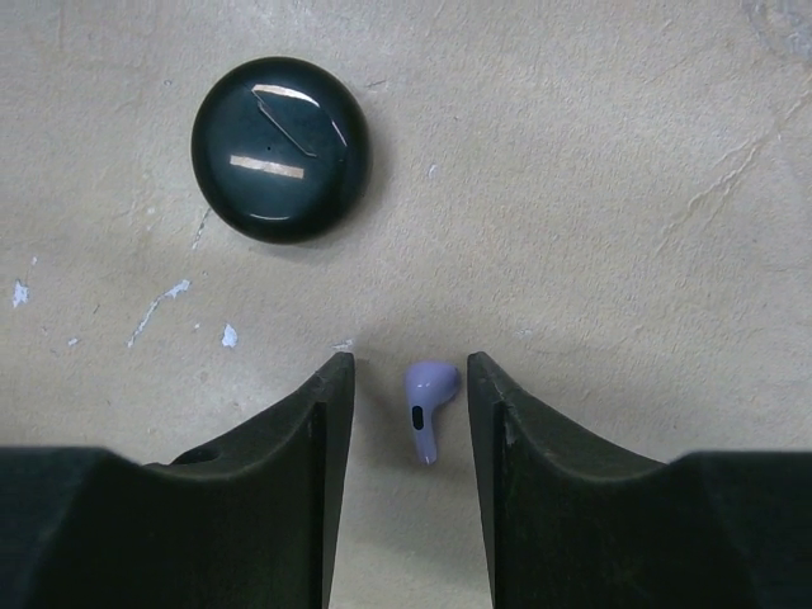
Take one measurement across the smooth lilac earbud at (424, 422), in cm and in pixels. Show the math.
Physical span: about 3.2 cm
Opposite edges: (419, 459), (435, 361)
Span in pixels = sqrt((435 - 419)^2 + (459 - 361)^2) = 99 px
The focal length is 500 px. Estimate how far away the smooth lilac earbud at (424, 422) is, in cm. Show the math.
Distance = focal length * physical span / span in pixels = 500 * 3.2 / 99 = 16.2 cm
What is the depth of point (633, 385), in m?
0.150
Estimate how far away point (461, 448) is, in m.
0.157
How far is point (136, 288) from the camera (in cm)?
15.8
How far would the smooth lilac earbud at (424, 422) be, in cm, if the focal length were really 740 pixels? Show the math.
Distance = focal length * physical span / span in pixels = 740 * 3.2 / 99 = 23.9 cm
